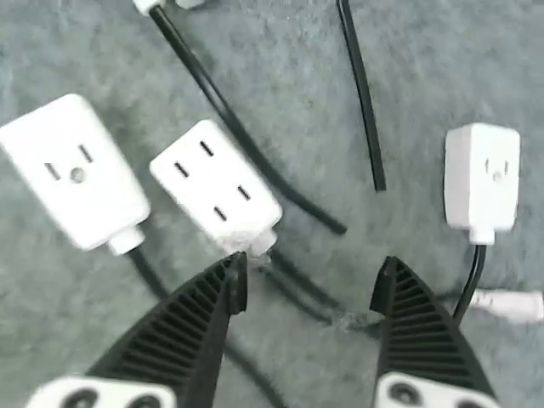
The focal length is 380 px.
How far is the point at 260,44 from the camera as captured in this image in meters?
0.167

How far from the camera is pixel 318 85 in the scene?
0.177 m

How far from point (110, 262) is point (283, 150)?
0.087 metres

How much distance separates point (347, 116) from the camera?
0.598 ft

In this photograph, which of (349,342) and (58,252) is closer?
(58,252)

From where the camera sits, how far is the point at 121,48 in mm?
150

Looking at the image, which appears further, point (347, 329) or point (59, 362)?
point (347, 329)

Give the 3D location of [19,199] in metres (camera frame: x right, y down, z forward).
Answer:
(-0.098, -0.002, 0.144)

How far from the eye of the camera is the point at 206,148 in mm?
148

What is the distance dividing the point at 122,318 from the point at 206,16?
129mm

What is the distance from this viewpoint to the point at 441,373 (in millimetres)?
81

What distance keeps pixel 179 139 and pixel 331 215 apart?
0.080m

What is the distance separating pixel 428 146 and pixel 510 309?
3.87 inches

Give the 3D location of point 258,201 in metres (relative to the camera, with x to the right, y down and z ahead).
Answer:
(-0.009, -0.001, 0.154)

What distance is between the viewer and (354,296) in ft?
0.628

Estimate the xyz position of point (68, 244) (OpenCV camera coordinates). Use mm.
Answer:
(-83, 16, 150)

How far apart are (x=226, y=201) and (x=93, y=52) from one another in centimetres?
7.6

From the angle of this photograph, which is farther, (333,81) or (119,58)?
(333,81)

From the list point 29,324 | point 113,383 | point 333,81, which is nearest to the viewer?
point 113,383

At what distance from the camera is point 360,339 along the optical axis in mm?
195

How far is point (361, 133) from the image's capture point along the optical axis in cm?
18.6

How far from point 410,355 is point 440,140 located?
0.143m

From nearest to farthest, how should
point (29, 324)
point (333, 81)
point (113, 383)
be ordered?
point (113, 383) < point (29, 324) < point (333, 81)
